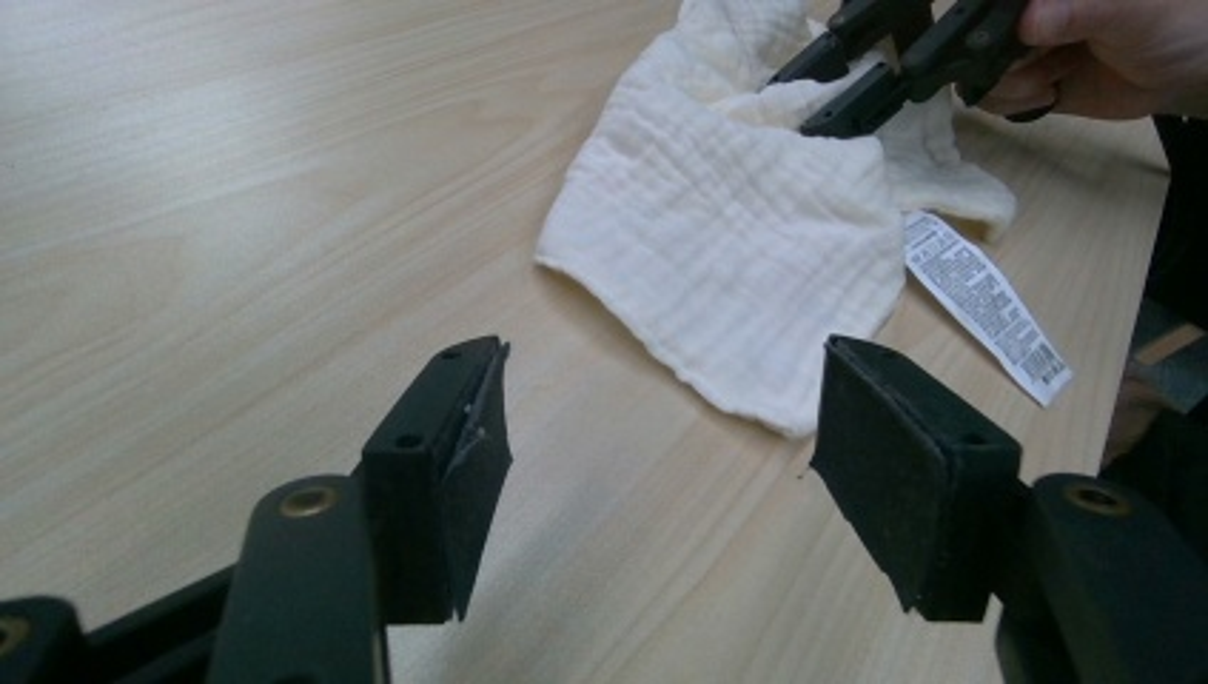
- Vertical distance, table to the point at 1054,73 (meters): 0.048
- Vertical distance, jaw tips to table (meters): 0.060
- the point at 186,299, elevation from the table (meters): 0.000
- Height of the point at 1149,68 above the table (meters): 0.066
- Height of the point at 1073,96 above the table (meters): 0.040
